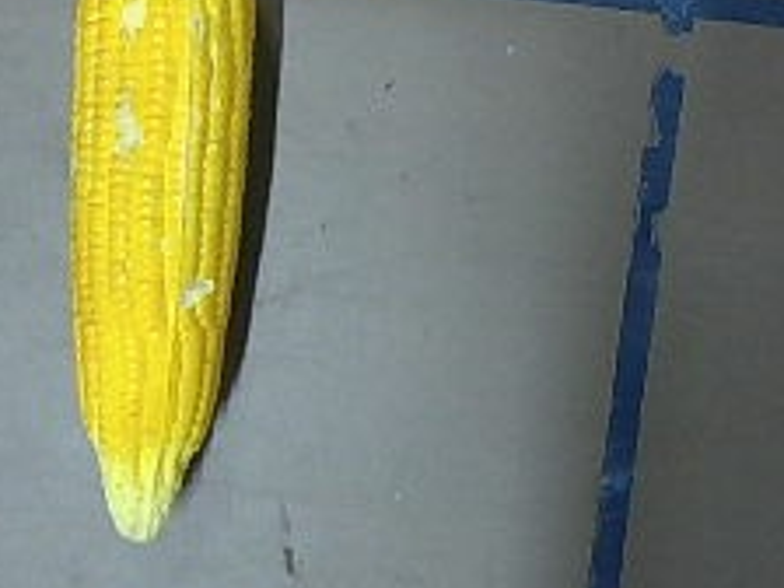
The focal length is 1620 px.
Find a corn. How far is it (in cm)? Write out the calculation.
Pixel: (166, 15)
Opposite edges: (72, 232), (237, 239)
Span in the image = √((237 − 72)² + (239 − 232)²) = 165 px
True span ≈ 4.8 cm
Distance = focal length × true span ÷ span in the image = 1620 × 4.8 ÷ 165 = 47.1 cm
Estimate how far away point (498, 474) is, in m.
0.523
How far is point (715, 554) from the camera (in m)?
0.526
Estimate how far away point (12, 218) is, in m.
0.514
